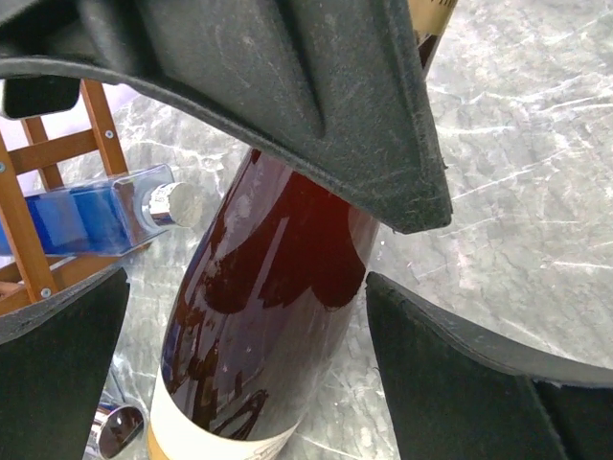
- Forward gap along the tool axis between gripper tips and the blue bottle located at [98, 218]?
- 13.9 centimetres
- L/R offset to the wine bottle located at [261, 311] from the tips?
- 0.6 centimetres to the right
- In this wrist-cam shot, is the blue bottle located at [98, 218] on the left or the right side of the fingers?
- left
